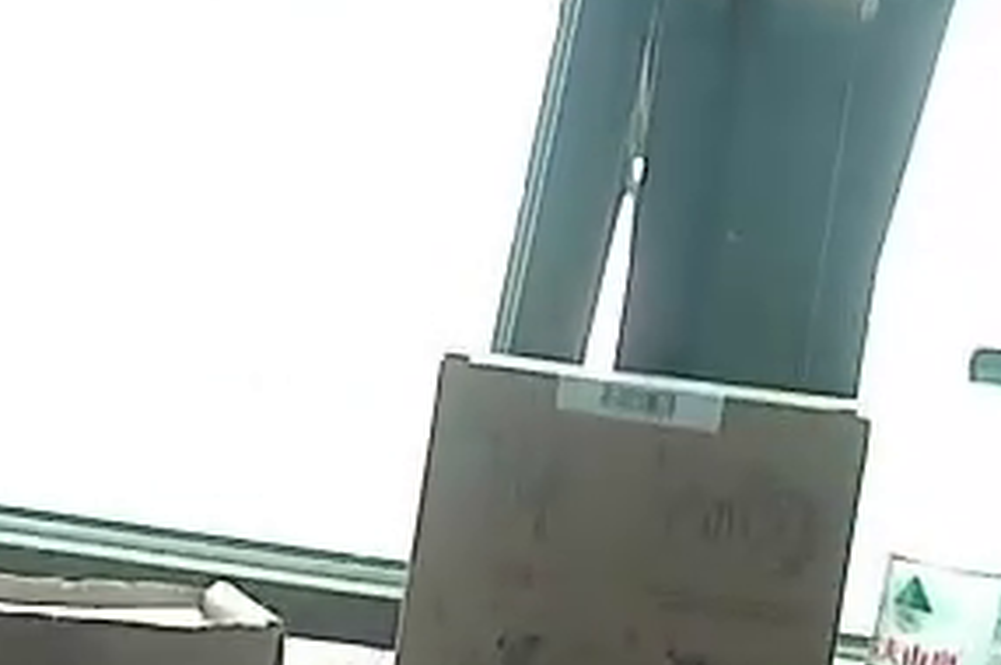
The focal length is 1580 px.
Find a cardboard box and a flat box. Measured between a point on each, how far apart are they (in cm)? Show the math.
Cardboard box: at (635, 589), depth ~ 64.1 cm
Flat box: at (36, 656), depth ~ 63.6 cm
Offset in the image plane ~ 24.4 cm
Depth offset = 64.1 - 63.6 = 0.5 cm
Total distance = sqrt(offset in the image plane**2 + depth offset**2) = sqrt(24.4**2 + 0.5**2) = 24.4 cm
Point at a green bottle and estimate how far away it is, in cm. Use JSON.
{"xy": [925, 663], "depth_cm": 74.2}
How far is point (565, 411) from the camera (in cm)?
63.7
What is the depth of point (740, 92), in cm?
77.5
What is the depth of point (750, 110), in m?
0.776
